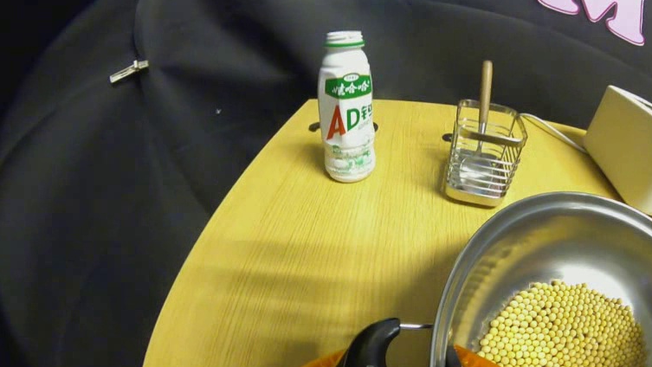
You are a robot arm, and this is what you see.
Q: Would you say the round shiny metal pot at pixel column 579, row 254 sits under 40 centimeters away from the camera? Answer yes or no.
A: yes
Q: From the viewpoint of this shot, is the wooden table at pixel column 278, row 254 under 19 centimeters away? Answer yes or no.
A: no
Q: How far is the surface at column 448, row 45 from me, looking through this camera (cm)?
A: 48.7
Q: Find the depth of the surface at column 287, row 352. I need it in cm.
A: 17.0
